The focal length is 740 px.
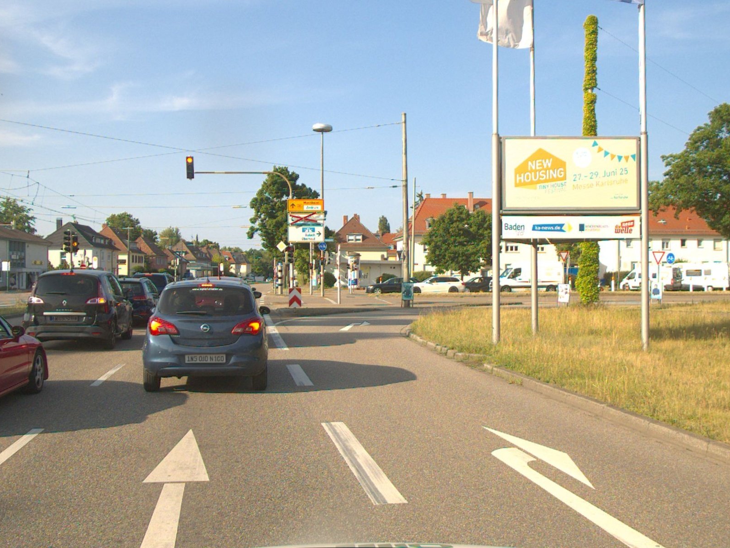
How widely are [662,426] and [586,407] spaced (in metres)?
1.62

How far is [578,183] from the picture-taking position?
52.2 feet

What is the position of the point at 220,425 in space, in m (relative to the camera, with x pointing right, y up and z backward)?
(-1.51, -1.52, -7.72)

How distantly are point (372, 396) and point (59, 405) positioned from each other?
3.93 meters

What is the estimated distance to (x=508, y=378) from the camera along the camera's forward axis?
12111mm

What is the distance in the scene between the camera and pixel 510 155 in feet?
51.9

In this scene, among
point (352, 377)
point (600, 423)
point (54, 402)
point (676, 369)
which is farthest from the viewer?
point (676, 369)

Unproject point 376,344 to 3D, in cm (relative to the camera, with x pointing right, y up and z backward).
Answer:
(28, -161, -1776)

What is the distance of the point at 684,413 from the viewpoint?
833 centimetres

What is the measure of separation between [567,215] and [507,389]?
7387 mm

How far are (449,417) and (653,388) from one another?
128 inches

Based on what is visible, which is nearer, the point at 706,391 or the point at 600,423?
the point at 600,423

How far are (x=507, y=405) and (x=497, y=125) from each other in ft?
26.0

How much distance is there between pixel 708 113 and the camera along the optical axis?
5574cm

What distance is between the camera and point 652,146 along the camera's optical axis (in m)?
15.9

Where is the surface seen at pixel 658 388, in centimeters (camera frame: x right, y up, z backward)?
(397, -148, -1005)

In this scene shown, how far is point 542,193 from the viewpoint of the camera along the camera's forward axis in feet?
52.0

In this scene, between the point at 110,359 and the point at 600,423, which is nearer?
the point at 600,423

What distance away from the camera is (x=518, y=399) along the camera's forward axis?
9987 millimetres

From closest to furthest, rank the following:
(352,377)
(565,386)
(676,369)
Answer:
(565,386) → (352,377) → (676,369)

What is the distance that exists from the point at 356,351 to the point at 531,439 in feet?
29.3

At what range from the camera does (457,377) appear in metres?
12.1

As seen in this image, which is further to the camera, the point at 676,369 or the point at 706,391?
the point at 676,369
